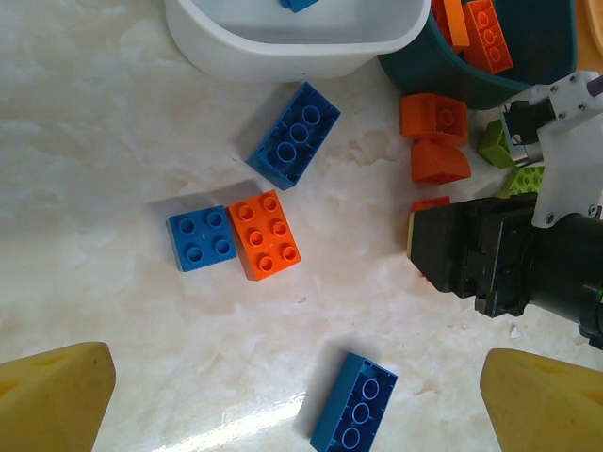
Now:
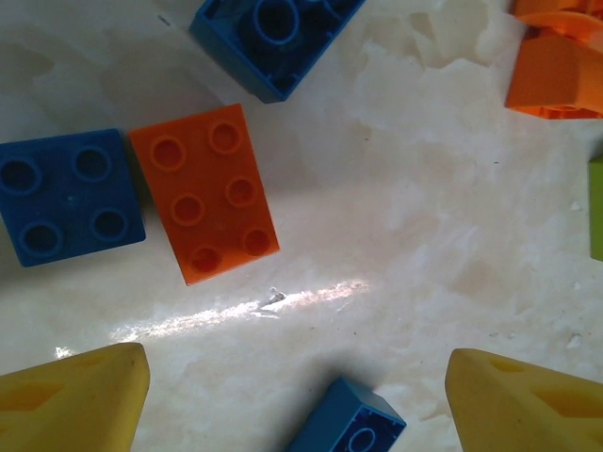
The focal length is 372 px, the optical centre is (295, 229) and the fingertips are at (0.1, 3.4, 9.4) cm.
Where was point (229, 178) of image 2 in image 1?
[274, 223]
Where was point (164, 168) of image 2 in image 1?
[245, 219]
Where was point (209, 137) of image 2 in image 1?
[264, 204]
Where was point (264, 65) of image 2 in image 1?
[283, 171]
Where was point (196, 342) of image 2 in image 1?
[259, 328]
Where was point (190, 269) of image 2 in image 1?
[259, 270]
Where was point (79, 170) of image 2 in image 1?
[210, 223]
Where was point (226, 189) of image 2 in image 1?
[273, 228]
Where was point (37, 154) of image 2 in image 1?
[194, 217]
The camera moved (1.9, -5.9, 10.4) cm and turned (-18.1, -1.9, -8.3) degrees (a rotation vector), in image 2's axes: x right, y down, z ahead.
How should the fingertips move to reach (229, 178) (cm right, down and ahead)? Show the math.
Same point in image 1: (274, 223)
Lens distortion: small
Corrected for the turn = (274, 223) rotated by (18.1, 1.9, 8.3) degrees = (296, 99)
Disparity in y = 99 - 178 = -79 px
Pixels from centre = 99 - 229 = -130 px
Depth = (focal length * move down - pixels from centre * move ahead) / disparity = (372 * (-5.9) - (-130) * 10.4) / (-79) = (-2194.8 - (-1352)) / (-79) = -842.8 / (-79) = 10.7 cm
Right of the camera = (x - centre x) * depth / focal length = (229 - 295) * 10.7 / 372 = -1.9 cm
Down from the camera = (y - centre y) * depth / focal length = (178 - 229) * 10.7 / 372 = -1.5 cm
From the fingertips = (right, down, depth) - fingertips = (-1.9, -1.5, 10.7) - (0.1, 3.4, 9.4) = (-2.0, -4.9, 1.3) cm
Between the fingers? no
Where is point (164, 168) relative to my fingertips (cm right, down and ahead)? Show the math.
Same point in image 1: (245, 219)
Lens distortion: small
Corrected for the turn = (245, 219) rotated by (18.1, 1.9, 8.3) degrees = (266, 90)
Disparity in x = 266 - 164 = 102 px
Pixels from centre = 266 - 295 = -29 px
Depth = (focal length * move right - pixels from centre * move ahead) / disparity = (372 * 1.9 - (-29) * 10.4) / 102 = (706.8 - (-301.6)) / 102 = 1008.4 / 102 = 9.9 cm
Right of the camera = (x - centre x) * depth / focal length = (164 - 295) * 9.9 / 372 = -3.5 cm
Down from the camera = (y - centre y) * depth / focal length = (168 - 229) * 9.9 / 372 = -1.6 cm
From the fingertips = (right, down, depth) - fingertips = (-3.5, -1.6, 9.9) - (0.1, 3.4, 9.4) = (-3.6, -5.0, 0.5) cm
Between the fingers? no
